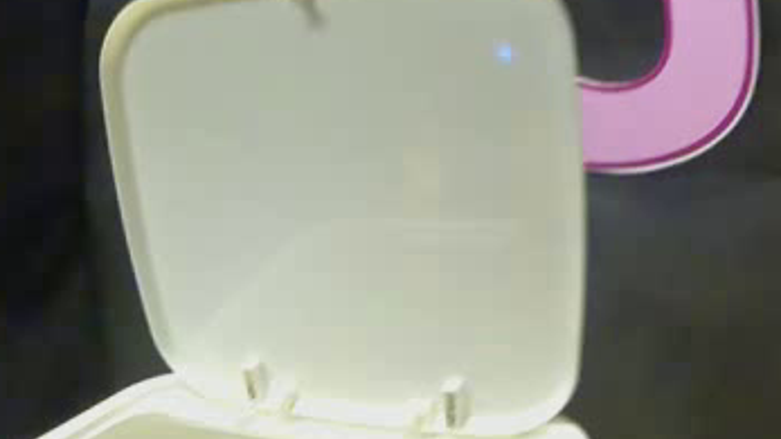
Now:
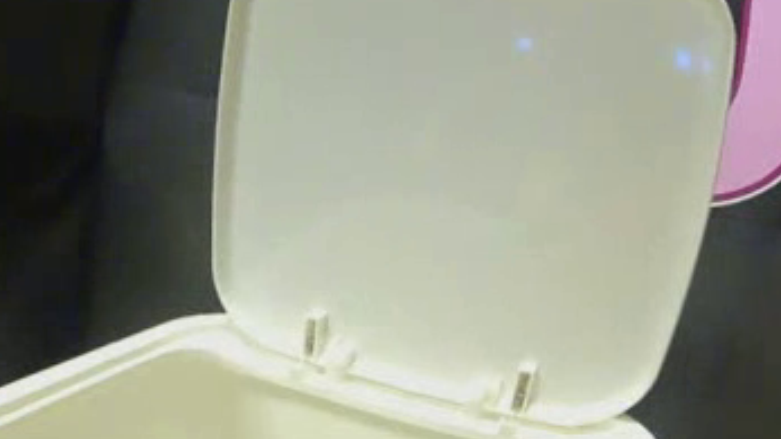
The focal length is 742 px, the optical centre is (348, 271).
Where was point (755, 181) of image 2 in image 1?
[708, 130]
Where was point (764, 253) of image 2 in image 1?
[734, 201]
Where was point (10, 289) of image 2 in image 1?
[31, 363]
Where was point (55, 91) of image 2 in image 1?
[28, 167]
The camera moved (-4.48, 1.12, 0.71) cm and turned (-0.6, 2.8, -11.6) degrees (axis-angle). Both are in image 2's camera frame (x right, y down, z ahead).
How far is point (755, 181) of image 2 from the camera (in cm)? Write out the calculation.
Same point in image 1: (708, 130)
Lens distortion: too large to triangulate
Estimated depth ≈ 49.4 cm
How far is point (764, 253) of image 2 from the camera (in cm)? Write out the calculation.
Same point in image 1: (734, 201)
Lens distortion: too large to triangulate
Estimated depth ≈ 49.4 cm
